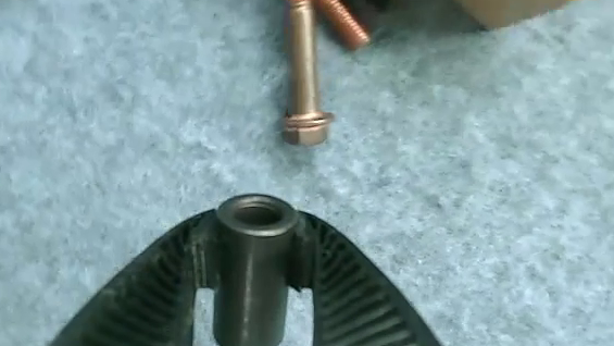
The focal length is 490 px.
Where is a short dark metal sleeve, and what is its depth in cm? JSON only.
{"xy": [247, 213], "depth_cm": 11.8}
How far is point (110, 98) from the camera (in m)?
0.18
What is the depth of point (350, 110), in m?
0.18
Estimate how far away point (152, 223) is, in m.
0.19
